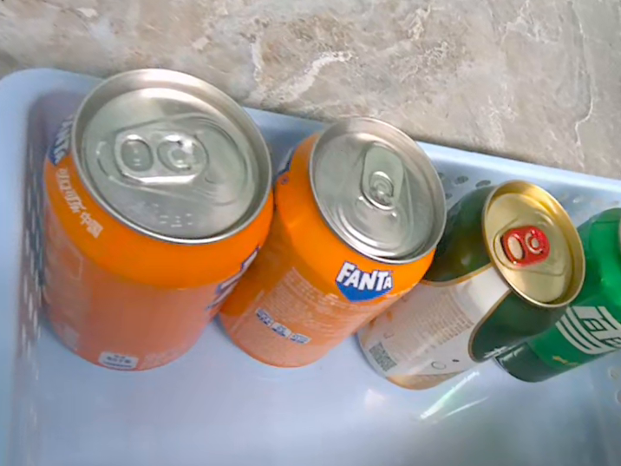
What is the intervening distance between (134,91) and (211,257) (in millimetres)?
50

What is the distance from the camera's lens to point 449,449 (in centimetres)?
29.8

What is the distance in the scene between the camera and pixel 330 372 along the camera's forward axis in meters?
0.29

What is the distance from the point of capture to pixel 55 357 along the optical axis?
0.26 meters

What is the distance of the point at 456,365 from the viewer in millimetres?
264

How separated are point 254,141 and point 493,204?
3.88 inches

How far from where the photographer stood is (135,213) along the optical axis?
17.7cm

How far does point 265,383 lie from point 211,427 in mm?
30

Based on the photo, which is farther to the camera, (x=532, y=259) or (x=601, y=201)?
(x=601, y=201)

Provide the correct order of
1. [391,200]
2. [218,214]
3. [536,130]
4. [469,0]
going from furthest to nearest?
[469,0], [536,130], [391,200], [218,214]

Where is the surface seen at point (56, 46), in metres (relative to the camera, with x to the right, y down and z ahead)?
(-0.116, -0.082, 0.325)

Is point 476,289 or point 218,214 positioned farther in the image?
point 476,289

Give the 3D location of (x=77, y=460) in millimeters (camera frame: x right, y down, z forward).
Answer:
(-86, 83, 245)

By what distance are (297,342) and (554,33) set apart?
1.341 ft

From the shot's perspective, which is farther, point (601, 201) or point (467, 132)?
point (467, 132)

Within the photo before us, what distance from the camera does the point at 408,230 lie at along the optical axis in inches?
8.13

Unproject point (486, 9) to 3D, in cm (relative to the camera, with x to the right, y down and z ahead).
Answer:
(15.0, -17.4, 48.4)

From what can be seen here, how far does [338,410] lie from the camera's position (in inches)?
11.33

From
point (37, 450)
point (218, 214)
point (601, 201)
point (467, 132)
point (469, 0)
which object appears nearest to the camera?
point (218, 214)

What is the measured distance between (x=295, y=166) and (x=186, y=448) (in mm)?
126

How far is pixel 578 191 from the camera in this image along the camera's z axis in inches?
12.29

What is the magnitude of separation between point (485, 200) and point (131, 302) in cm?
13.1

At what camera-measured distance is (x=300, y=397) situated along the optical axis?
28.4 cm
